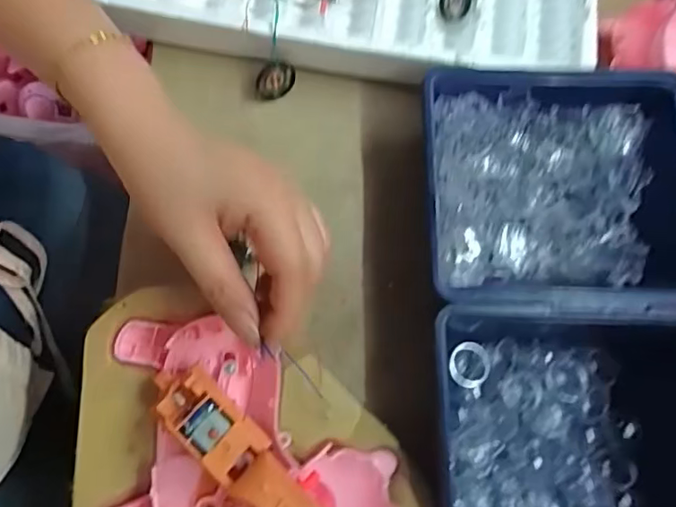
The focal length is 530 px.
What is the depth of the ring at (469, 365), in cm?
33.0
